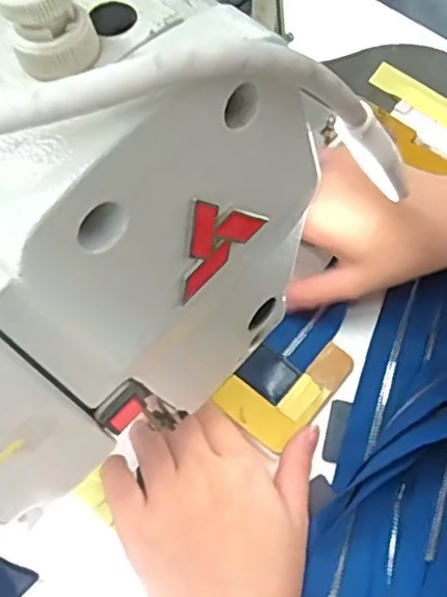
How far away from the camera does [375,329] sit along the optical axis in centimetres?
39.7

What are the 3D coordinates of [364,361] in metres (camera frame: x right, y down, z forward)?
(0.086, 0.037, 0.390)

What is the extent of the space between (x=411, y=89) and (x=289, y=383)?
0.247 m

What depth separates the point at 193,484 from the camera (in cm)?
32.2

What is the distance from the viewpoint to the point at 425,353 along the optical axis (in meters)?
0.387

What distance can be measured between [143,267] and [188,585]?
170 millimetres

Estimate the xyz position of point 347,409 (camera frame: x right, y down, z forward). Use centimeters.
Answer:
(7.3, 6.3, 38.0)

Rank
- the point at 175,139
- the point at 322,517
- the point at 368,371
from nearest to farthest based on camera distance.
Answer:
the point at 175,139, the point at 322,517, the point at 368,371

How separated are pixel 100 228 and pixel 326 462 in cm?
24.2

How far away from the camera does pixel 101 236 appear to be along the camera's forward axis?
17.3 cm

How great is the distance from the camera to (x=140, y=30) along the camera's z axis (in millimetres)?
167

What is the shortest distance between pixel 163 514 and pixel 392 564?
119 millimetres

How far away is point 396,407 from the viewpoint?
37.0 centimetres

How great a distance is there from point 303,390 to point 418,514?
0.296 feet

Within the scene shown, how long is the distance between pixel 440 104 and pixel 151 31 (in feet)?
1.184

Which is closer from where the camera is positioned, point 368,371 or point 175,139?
point 175,139

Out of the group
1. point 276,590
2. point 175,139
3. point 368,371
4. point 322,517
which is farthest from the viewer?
point 368,371

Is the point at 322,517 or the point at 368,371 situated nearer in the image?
the point at 322,517

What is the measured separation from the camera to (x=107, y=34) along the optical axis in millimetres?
168

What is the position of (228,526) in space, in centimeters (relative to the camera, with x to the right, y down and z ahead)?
(0.4, 10.2, 30.9)

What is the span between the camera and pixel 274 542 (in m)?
0.313

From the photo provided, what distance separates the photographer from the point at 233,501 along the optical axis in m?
0.314
